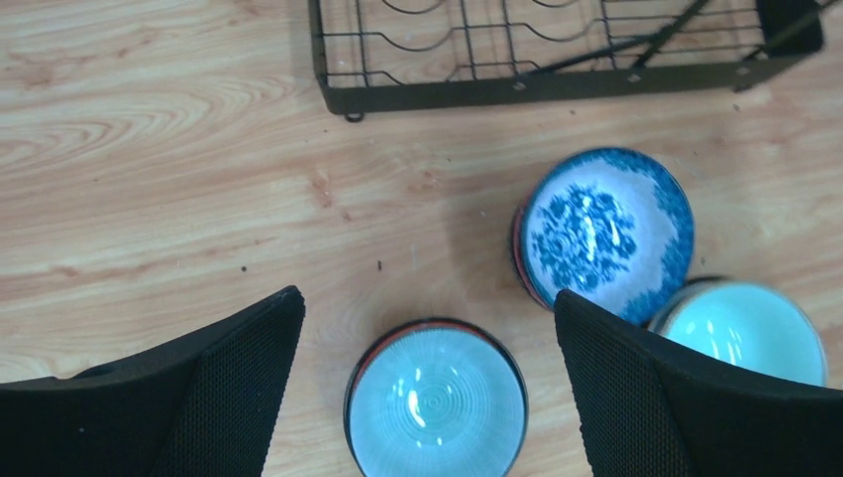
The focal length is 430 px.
[INFO] tool tip to the blue flowered bowl located at 604,233 along axis (millimetres): 134
[INFO] fingertip-to-dish rack located at 408,54 distance (millimetres): 304
[INFO] the blue flowered bowl located at 604,233 offset left or right of the gripper (millimetres; use signs: + is right): 131
